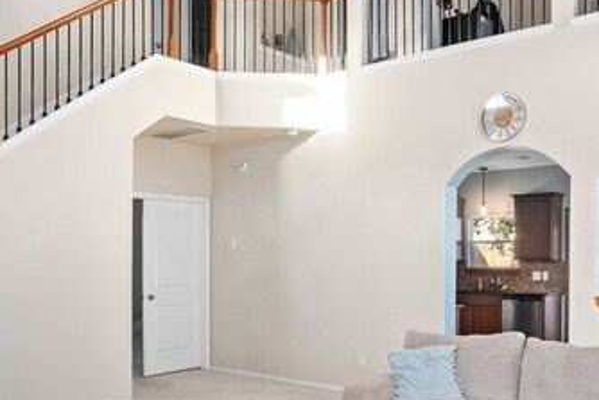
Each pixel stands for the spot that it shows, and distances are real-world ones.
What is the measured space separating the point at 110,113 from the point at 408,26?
3008 millimetres

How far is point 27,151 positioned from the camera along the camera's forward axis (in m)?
5.37

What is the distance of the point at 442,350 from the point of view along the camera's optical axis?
385 centimetres

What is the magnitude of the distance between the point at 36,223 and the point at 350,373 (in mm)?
3054

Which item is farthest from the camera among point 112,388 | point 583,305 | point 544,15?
point 544,15

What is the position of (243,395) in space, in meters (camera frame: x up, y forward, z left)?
(-1.85, 6.25, 0.53)

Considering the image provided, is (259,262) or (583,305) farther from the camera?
(259,262)

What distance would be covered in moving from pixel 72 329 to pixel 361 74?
11.3 ft

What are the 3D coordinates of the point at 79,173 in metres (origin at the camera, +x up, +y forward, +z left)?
(0.21, 5.65, 1.77)

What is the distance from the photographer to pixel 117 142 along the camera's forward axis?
5.91 m

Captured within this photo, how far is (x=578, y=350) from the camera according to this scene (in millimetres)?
3505

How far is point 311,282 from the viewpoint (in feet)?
22.0

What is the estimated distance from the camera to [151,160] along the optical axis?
295 inches

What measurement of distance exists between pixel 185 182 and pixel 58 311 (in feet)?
8.47

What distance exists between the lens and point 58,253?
18.1 ft

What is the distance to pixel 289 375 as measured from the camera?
685 cm

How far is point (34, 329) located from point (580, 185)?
435cm

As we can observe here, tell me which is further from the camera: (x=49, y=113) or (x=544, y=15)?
(x=544, y=15)

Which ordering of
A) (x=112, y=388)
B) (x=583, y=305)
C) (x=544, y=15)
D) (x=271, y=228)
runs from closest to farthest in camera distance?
(x=583, y=305) → (x=112, y=388) → (x=271, y=228) → (x=544, y=15)

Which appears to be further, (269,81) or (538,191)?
(538,191)

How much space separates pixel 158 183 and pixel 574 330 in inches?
184

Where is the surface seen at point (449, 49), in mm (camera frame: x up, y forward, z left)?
(1322, 5820, -1325)

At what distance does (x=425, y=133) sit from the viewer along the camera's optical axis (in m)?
5.90
